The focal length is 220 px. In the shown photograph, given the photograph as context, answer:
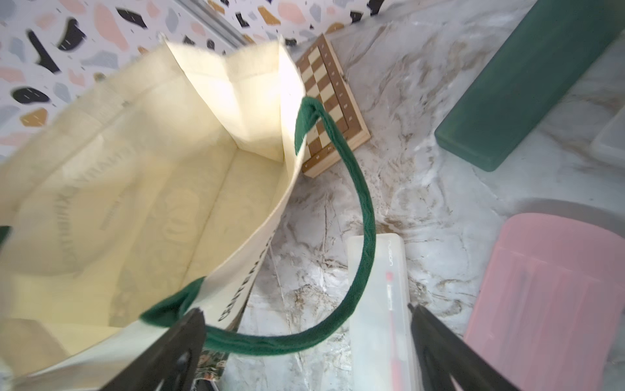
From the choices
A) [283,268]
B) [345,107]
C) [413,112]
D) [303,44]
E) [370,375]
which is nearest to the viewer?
[370,375]

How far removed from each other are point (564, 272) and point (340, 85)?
33.2 centimetres

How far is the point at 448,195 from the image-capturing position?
0.253 m

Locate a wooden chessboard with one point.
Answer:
(331, 105)

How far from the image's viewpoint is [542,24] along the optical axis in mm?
213

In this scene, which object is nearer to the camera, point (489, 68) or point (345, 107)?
point (489, 68)

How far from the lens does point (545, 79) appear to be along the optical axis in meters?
0.203

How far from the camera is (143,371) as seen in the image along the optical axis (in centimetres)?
6.2

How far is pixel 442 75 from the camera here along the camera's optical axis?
287mm

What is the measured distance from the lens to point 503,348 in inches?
7.78

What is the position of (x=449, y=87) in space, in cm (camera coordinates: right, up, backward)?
(18.0, 12.6, -27.9)

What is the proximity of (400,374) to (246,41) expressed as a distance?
0.729 metres

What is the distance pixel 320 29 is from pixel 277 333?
57.8 cm

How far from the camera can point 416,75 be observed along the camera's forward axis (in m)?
0.310

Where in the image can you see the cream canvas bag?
(135, 186)

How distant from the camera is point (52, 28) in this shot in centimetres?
39.5

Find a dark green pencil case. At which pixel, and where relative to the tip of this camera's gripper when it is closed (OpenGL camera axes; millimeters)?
(524, 85), offset (210, 148, -117)

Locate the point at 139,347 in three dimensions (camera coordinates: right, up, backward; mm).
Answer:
(-90, -76, -116)

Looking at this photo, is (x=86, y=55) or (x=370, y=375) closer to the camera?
(x=370, y=375)

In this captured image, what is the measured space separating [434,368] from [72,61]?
672 mm
